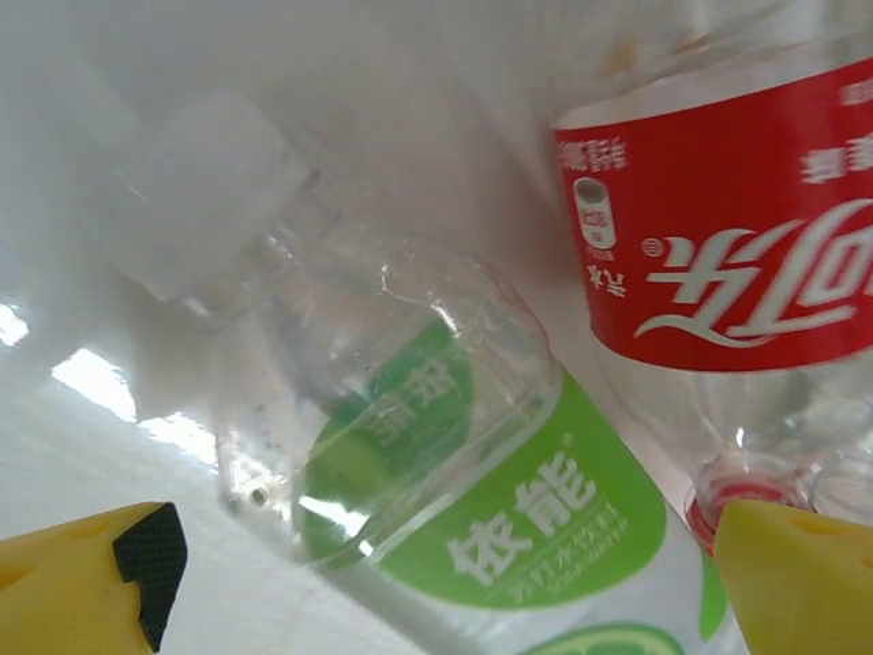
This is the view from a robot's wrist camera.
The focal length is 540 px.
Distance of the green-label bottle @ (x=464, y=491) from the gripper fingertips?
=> 1.2 cm
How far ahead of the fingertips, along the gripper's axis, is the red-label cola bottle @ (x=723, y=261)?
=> 1.2 cm
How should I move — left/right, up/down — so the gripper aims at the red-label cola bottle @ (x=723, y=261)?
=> 4.4 cm to the right, 4.5 cm up
